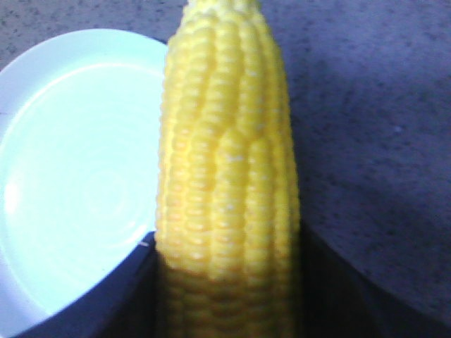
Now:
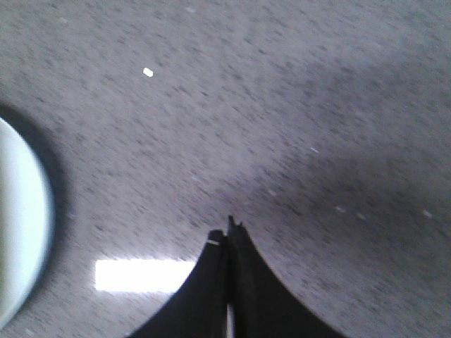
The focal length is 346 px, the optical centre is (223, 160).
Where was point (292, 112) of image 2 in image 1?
out of view
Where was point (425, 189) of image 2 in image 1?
out of view
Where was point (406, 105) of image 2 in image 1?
out of view
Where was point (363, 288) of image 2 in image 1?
out of view
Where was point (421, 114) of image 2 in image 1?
out of view
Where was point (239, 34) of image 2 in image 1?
out of view
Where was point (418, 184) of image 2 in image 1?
out of view
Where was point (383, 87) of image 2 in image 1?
out of view
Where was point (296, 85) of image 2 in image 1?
out of view
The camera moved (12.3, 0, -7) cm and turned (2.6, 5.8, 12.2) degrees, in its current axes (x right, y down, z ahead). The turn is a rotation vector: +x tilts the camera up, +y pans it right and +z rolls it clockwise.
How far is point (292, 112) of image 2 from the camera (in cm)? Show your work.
Match in image 1: out of view, so can't triangulate
Depth by eye ≈ 23.9 cm
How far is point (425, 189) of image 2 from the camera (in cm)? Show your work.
Match in image 1: out of view, so can't triangulate
Depth by eye ≈ 22.2 cm
